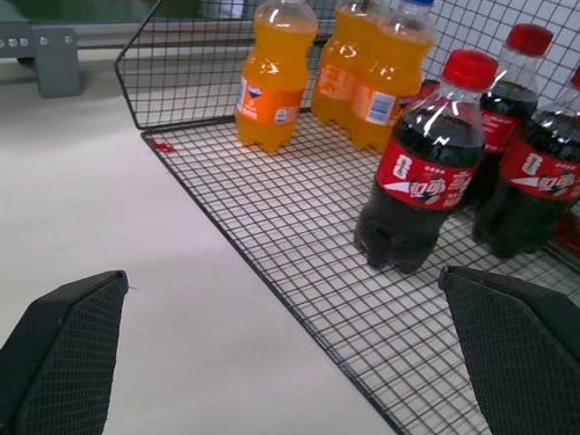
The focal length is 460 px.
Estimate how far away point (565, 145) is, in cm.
32.3
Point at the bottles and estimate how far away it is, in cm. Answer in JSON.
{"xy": [421, 166], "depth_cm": 29.9}
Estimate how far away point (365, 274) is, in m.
0.352
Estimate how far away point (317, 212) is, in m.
0.402
